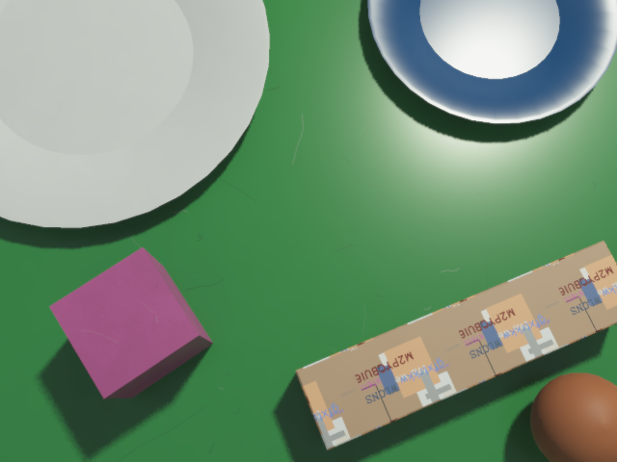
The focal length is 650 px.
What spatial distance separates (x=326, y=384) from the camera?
0.36 metres

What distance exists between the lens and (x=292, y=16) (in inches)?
17.91

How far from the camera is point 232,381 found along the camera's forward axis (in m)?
0.40

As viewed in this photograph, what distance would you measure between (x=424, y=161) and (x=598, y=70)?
130 millimetres

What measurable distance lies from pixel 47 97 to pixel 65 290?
130 mm

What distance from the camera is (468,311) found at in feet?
1.21

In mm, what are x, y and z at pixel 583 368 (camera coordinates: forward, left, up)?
(399, -168, -84)

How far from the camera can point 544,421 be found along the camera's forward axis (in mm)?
354

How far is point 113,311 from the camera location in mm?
346

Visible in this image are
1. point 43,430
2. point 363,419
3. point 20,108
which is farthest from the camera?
point 20,108

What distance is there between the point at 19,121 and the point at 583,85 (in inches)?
14.62

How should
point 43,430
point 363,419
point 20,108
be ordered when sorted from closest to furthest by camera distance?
point 363,419
point 43,430
point 20,108

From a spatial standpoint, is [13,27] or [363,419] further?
[13,27]

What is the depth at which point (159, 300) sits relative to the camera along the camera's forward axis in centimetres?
34.8

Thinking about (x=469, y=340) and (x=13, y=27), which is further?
(x=13, y=27)

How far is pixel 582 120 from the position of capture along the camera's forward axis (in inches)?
17.27

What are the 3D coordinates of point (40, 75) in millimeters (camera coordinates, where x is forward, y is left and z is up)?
(437, 179, 104)

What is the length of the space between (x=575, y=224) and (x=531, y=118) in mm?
74

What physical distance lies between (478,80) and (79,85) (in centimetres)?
26.7

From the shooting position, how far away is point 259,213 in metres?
0.42

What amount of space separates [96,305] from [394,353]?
0.537ft

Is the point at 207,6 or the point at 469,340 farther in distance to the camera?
the point at 207,6

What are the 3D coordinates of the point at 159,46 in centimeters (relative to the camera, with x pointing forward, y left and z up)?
(44.4, 10.1, 12.5)
